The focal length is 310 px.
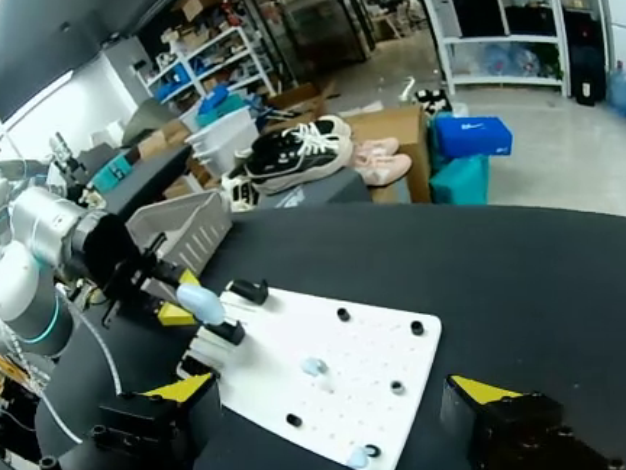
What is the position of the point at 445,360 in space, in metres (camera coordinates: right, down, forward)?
(0.120, 0.112, 0.241)

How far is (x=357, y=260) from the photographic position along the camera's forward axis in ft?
1.247

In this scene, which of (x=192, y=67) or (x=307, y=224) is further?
(x=192, y=67)

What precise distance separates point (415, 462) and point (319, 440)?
0.086 meters

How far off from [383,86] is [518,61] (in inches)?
64.64

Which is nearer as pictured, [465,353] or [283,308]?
[465,353]

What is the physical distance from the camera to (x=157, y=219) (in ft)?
2.284

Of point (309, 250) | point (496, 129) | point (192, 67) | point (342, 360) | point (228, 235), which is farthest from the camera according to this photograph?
point (192, 67)

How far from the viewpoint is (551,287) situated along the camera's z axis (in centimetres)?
23.9

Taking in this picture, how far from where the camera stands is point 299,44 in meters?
3.579

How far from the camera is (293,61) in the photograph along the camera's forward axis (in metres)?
3.446

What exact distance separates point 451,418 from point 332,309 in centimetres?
24.8

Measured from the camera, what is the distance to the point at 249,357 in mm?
323

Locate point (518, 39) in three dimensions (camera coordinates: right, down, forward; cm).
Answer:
(171.3, -177.5, 180.9)

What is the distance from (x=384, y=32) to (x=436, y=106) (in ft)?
14.715

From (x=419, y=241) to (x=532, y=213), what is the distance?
15.7 centimetres

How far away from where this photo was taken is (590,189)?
1144mm

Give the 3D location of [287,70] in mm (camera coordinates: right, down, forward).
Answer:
(-324, -1976, 3278)

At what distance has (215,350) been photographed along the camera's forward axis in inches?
13.85

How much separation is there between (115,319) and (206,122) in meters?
2.448

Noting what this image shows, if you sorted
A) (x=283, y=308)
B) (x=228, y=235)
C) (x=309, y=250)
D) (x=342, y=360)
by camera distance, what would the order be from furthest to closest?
(x=228, y=235)
(x=309, y=250)
(x=283, y=308)
(x=342, y=360)

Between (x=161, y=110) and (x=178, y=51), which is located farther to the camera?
(x=161, y=110)

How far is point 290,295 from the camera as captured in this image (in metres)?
0.370
